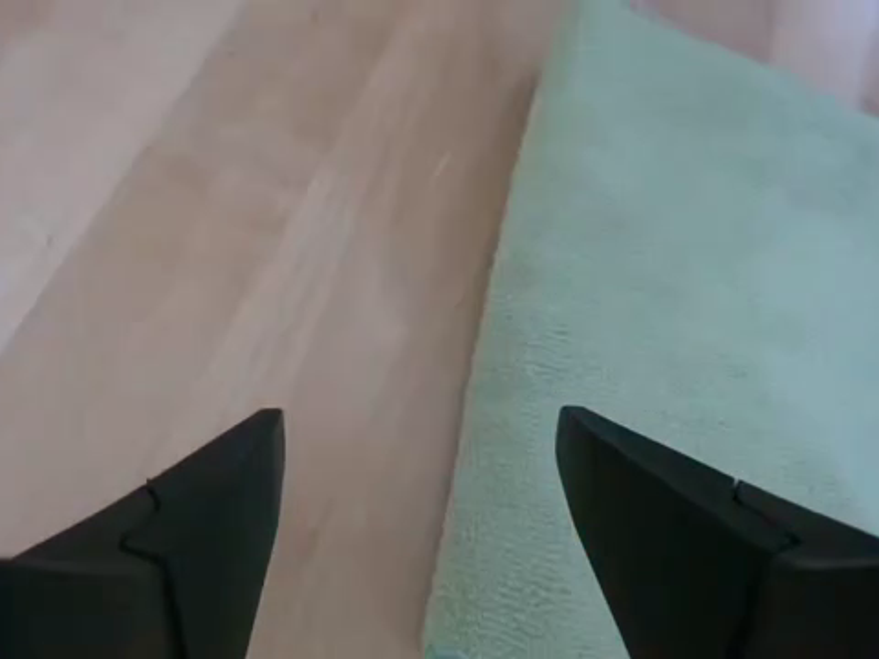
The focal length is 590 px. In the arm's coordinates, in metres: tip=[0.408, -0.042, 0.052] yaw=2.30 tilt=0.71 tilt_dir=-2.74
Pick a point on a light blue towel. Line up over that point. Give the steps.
Light blue towel: at (722, 291)
Going straight down, the gripper lands at: (353, 468)
Error right in the image ≈ 0.117 m
Error up in the image ≈ 0.056 m
Image right, in the arm's axes = (cos(yaw), sin(yaw)) = (cos(2.30), sin(2.30)) = (-0.666, 0.746)
Image up, in the arm's axes = (-sin(yaw), cos(yaw)) = (-0.746, -0.666)
Move = error right × image right + error up × image up = 0.117 × (-0.666, 0.746) + 0.056 × (-0.746, -0.666) = (-0.120, 0.050) m
Target = tip + move = (0.408, -0.042) + (-0.120, 0.050) = (0.288, 0.008) m
Distance to move = √((-0.120)² + 0.050²) = 0.130 m
Already lined up (within 0.02 m)? 0.130 ≥ 0.02, so no
